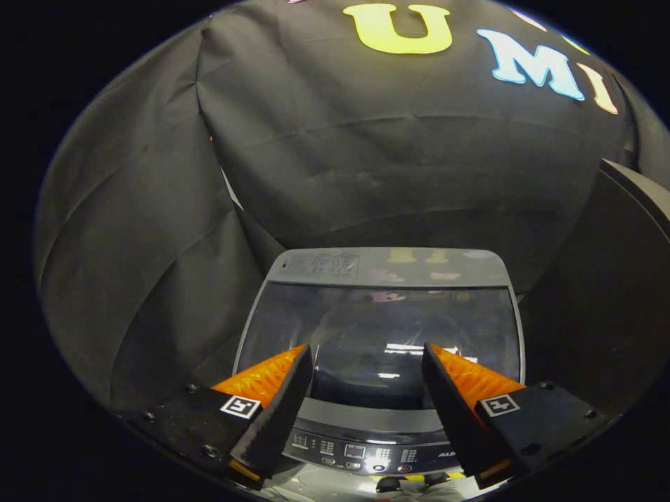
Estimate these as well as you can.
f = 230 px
* **point (543, 153) distance to camera:** 0.438 m
* **range to point (321, 182):** 0.682 m
* **measured depth of point (439, 244):** 0.790 m
